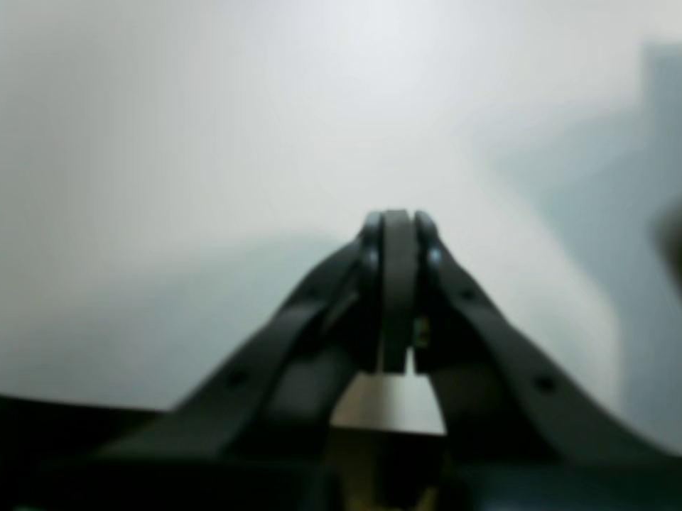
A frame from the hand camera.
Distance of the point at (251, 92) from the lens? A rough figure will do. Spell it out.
One hundred twenty-five millimetres.

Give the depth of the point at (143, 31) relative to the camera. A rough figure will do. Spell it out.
One hundred twenty-three millimetres.

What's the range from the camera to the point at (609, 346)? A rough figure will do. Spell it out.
One hundred thirty-four millimetres.

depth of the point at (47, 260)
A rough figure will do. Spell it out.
One hundred twenty-six millimetres.

